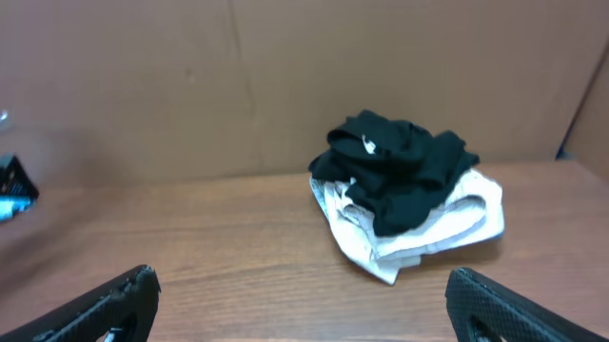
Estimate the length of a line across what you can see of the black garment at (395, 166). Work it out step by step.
Physical size ≈ 19.4 cm
Endpoints: (346, 122), (438, 205)
Apparent size = √((438 − 346)² + (205 − 122)²) = 124 px
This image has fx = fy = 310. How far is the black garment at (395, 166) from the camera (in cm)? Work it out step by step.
Depth = focal length × physical size / apparent size = 310 × 19.4 / 124 = 48.5 cm
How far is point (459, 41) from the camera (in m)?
0.547
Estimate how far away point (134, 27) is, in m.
0.520
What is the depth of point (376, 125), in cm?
53.5
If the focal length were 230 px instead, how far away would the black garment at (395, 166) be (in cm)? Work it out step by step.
Depth = focal length × physical size / apparent size = 230 × 19.4 / 124 = 36.0 cm
